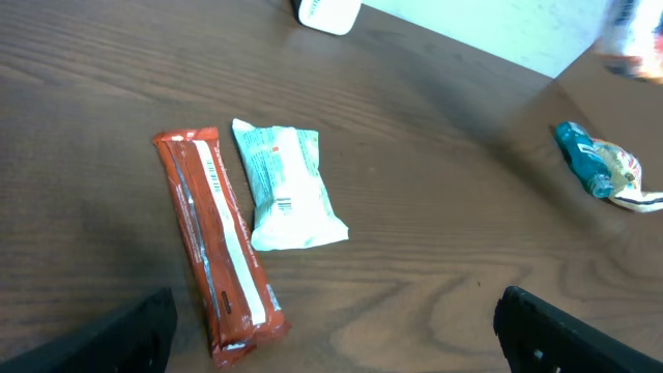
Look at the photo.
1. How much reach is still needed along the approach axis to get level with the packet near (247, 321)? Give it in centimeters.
8.0 centimetres
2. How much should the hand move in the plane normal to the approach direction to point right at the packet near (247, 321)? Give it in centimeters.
left by 5.3 centimetres; down by 9.5 centimetres
